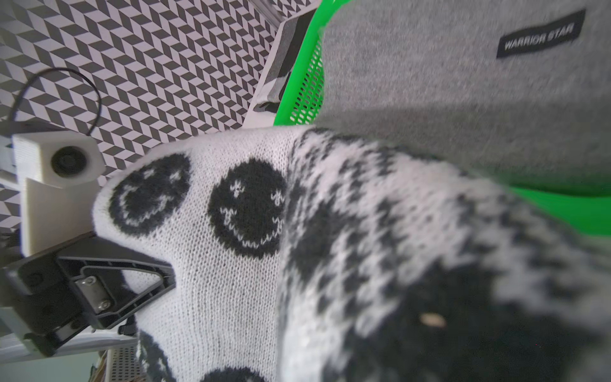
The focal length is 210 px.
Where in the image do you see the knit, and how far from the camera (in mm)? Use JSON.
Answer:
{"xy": [248, 264], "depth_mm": 137}

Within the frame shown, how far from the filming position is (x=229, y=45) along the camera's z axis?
652 millimetres

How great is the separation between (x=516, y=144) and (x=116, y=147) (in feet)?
2.46

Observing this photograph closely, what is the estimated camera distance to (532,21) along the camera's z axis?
0.16 m

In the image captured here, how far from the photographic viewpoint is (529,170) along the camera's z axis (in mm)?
142

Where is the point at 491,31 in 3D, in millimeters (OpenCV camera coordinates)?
(147, -125, 175)

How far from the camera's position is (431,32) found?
8.12 inches

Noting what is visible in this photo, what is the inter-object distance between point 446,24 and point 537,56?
79mm

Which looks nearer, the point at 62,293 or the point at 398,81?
the point at 62,293

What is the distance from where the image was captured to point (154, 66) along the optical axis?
0.55 metres

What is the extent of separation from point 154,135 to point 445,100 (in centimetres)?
67.7

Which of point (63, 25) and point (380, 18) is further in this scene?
point (63, 25)

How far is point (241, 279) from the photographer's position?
13.7cm

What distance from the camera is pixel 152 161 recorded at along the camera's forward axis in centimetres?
15.7

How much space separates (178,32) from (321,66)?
49.6 centimetres

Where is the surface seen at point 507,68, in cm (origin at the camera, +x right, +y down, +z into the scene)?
(15.1, -9.1, 16.4)

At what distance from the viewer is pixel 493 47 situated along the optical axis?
17.3cm
